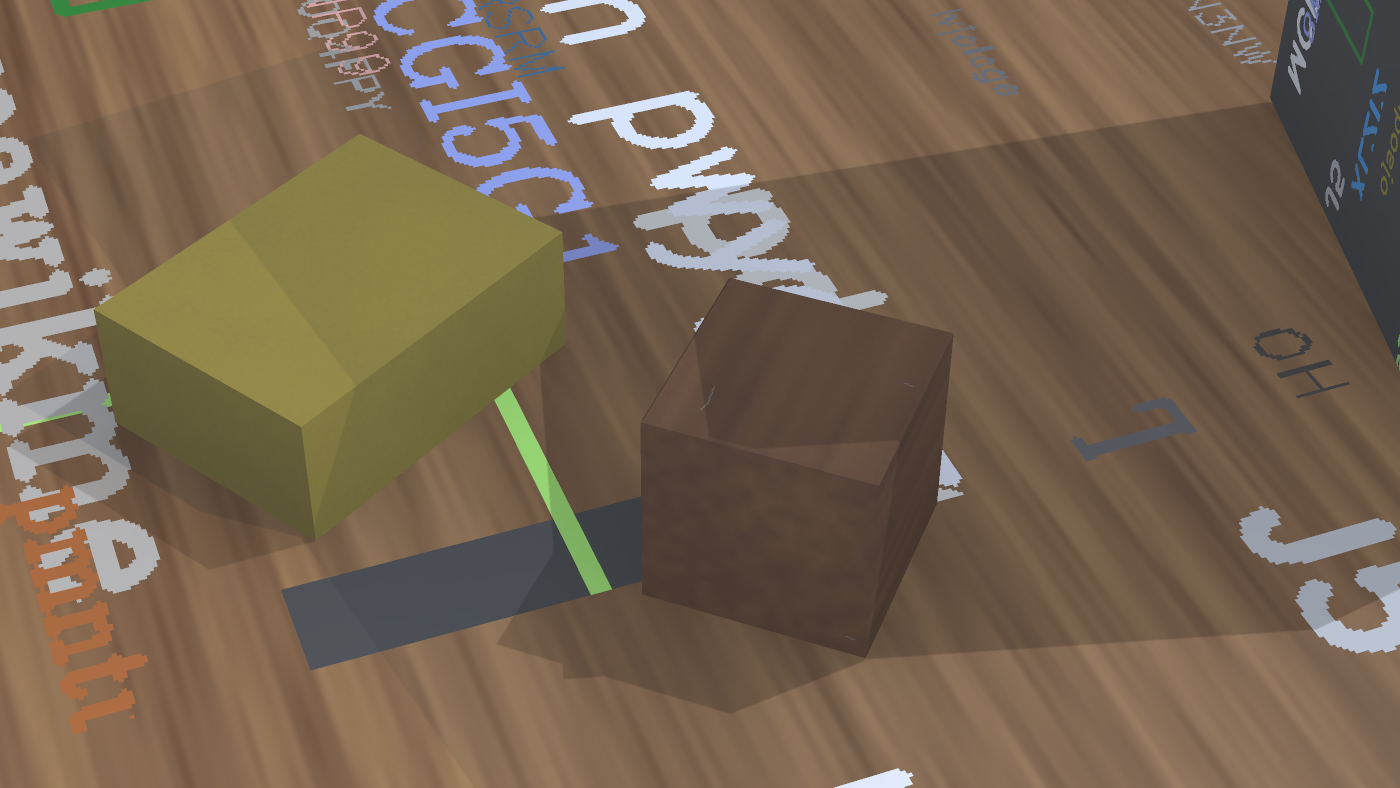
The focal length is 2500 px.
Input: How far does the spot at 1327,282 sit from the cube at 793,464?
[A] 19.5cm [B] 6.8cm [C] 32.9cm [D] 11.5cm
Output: D
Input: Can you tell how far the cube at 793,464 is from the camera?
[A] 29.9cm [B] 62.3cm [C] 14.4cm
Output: A
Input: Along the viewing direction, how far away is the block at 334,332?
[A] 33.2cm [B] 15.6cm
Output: A
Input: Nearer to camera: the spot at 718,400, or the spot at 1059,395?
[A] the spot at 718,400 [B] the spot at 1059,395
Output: A
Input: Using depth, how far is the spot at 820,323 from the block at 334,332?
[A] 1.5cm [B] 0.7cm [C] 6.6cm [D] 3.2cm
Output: C
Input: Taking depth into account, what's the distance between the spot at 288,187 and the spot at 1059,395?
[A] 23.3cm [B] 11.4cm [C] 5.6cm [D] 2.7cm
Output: B
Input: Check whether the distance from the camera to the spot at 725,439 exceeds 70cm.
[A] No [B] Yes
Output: A
